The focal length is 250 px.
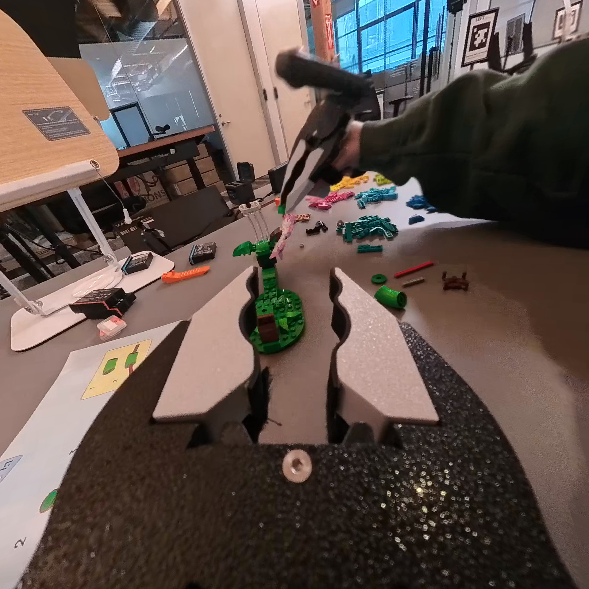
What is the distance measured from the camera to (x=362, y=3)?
4556 millimetres

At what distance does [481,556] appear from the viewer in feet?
0.13

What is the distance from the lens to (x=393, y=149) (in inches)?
13.20

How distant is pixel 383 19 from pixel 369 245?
22.112ft

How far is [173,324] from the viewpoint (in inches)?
11.31

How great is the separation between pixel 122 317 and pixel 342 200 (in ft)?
1.45

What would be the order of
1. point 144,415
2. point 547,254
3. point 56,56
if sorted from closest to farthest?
point 144,415, point 547,254, point 56,56

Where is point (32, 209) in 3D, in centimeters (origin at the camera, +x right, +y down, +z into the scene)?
(-127.2, -41.1, 119.8)

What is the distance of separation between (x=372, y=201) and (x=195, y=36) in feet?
14.61

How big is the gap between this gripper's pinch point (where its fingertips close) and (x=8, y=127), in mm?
445

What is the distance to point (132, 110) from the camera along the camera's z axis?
196.3 centimetres

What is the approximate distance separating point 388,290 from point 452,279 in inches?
2.64

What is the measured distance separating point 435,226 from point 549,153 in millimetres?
123

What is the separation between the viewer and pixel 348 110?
0.31 m

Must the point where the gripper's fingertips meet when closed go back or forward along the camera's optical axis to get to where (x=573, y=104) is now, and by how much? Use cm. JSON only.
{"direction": "forward", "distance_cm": 7.5}

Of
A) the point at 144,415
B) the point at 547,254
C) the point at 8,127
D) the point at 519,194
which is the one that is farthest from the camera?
the point at 8,127

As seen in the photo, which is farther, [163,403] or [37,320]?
[37,320]

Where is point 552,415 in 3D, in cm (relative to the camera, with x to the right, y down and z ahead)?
(14.8, 6.9, 14.2)

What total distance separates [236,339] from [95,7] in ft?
14.64

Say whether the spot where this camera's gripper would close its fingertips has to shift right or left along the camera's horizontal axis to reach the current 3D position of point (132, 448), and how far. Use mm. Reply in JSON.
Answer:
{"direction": "left", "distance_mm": 37}

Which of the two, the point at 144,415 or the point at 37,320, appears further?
the point at 37,320

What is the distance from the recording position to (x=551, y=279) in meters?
0.22

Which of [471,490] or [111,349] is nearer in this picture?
[471,490]

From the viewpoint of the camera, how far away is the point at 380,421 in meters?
0.06

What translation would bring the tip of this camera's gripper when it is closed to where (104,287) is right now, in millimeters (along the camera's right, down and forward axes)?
(-301, 5, 238)

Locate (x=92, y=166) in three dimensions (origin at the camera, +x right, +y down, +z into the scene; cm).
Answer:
(-30.0, -19.0, 36.7)

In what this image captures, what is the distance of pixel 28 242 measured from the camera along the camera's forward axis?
2.83 metres
